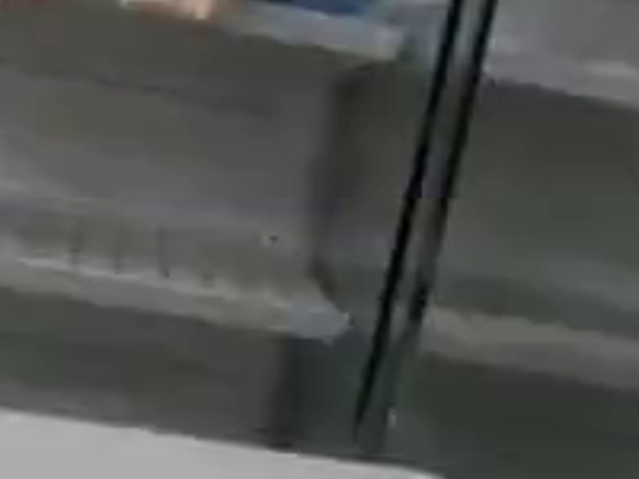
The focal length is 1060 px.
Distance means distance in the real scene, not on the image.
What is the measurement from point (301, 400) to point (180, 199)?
0.381m

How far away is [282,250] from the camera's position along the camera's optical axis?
5.597 feet

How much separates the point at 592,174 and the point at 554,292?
0.180m

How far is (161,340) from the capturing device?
1681 mm

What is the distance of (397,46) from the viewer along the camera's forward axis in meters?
1.360

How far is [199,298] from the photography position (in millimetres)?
1360

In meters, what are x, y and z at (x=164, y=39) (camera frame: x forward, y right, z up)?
(1.640, -0.241, 0.302)

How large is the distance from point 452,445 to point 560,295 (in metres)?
0.277

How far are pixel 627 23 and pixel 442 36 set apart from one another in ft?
1.273

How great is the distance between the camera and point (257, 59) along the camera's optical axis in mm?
1672

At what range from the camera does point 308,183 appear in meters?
1.711

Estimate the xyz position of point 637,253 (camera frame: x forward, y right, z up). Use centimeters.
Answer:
(162.3, 46.4, -2.5)

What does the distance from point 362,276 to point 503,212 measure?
292mm

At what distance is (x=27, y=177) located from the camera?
1640mm

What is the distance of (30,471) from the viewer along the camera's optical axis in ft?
1.842

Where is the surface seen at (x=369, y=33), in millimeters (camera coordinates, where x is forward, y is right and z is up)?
(1353, 57, 251)

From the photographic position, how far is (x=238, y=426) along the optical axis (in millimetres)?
1724
